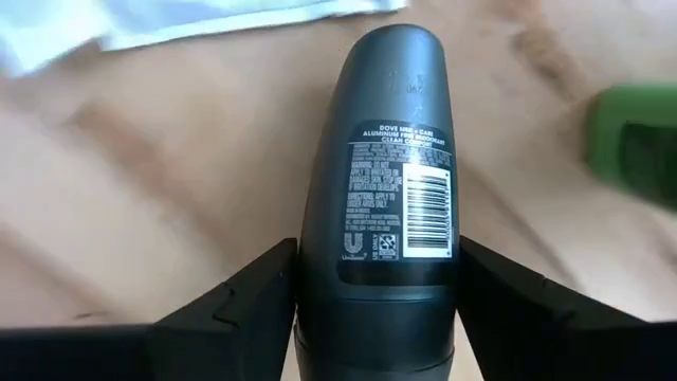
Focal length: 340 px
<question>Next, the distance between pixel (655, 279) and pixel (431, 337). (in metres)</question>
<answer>around 0.127 m</answer>
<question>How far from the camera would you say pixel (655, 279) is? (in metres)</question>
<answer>around 0.144 m</answer>
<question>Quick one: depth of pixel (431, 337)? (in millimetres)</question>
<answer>around 82 mm</answer>
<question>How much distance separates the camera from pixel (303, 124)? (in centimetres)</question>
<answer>around 11.5 cm</answer>
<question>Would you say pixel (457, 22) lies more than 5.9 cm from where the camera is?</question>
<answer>yes</answer>
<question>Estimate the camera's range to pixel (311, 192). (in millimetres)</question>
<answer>around 94 mm</answer>
